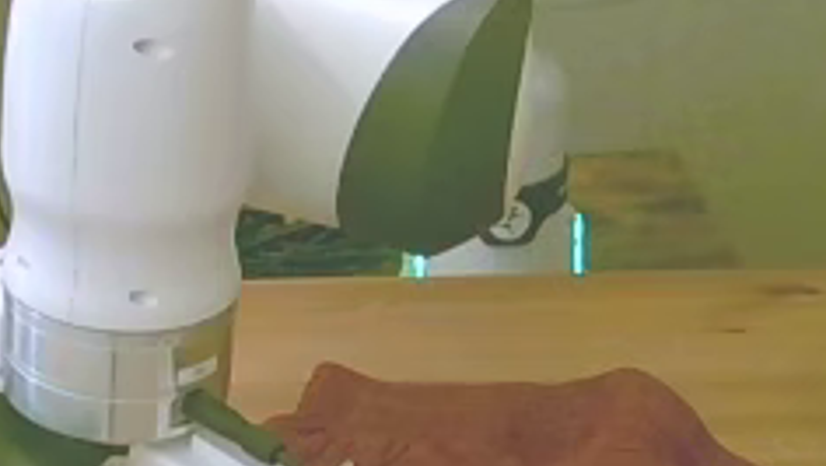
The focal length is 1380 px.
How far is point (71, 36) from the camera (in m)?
0.427
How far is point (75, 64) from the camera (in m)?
0.430
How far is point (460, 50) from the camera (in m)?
0.491
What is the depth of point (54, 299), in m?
0.473
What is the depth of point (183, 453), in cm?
50.0
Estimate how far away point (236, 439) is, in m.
0.489
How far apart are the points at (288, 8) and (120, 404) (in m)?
0.158
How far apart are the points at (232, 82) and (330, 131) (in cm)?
6.4
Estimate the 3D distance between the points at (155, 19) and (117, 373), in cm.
12.5
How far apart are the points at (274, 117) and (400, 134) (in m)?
0.048
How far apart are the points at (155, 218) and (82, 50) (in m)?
0.059
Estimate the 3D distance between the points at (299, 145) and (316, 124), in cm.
1.1
